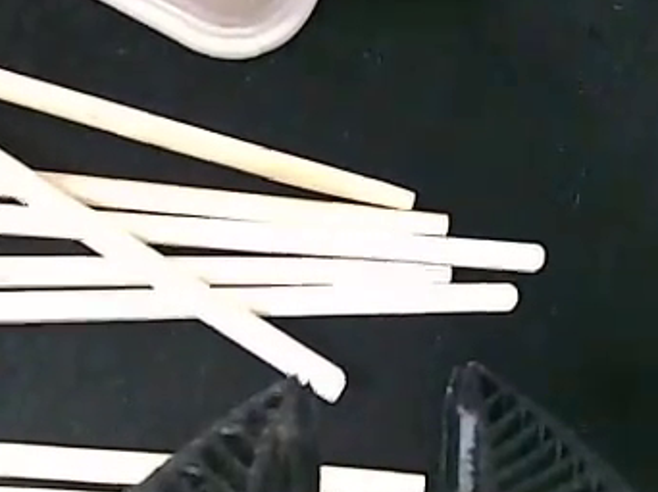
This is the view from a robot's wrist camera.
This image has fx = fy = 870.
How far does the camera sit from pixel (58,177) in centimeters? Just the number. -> 17.9
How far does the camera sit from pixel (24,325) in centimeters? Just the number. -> 17.6
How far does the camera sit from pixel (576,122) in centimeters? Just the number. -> 19.0
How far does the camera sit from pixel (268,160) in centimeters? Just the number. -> 18.2
